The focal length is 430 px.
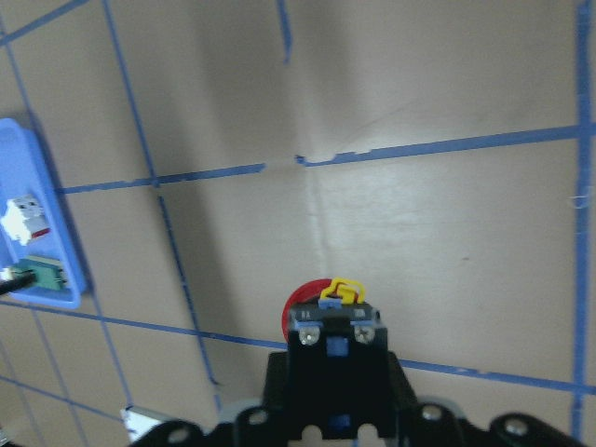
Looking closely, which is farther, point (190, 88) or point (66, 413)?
point (66, 413)

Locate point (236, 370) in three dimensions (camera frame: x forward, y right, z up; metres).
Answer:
(0.635, -0.099, -0.221)

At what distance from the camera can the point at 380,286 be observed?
1.519ft

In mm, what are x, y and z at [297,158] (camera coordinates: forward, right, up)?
(457, -6, 66)

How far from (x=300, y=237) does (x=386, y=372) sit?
14.11 inches

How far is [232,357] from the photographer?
0.629 metres

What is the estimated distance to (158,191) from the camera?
58.2cm

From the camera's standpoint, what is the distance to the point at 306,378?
0.429 ft

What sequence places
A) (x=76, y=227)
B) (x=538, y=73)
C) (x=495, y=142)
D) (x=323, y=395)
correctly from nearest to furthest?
(x=323, y=395) → (x=538, y=73) → (x=495, y=142) → (x=76, y=227)

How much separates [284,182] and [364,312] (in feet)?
1.130

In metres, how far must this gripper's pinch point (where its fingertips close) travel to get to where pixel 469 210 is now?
0.277

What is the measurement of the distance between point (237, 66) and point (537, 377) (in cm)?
43.4

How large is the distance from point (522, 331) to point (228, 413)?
36.1cm

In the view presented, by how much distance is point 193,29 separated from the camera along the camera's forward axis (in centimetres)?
46.7

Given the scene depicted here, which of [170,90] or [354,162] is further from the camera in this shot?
[170,90]

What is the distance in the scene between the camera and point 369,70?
38.9 cm

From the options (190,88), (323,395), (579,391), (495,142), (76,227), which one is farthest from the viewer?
(76,227)

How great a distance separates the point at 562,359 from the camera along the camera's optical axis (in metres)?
0.394

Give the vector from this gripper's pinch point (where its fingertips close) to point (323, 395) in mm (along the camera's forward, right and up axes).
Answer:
(-30, -5, 7)

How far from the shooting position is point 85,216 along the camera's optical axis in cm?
69.2

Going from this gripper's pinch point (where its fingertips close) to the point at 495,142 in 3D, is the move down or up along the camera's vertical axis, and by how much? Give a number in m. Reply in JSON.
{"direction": "up", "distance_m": 0.125}

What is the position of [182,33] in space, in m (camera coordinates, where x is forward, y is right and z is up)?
(0.476, -0.135, 0.207)

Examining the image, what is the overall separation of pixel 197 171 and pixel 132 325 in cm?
34.9

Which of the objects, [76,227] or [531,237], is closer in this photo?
[531,237]

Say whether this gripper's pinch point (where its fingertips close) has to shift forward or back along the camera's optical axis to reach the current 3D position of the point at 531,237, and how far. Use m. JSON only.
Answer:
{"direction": "forward", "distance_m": 0.211}

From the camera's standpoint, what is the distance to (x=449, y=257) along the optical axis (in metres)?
0.413

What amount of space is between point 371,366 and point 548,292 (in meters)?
0.316
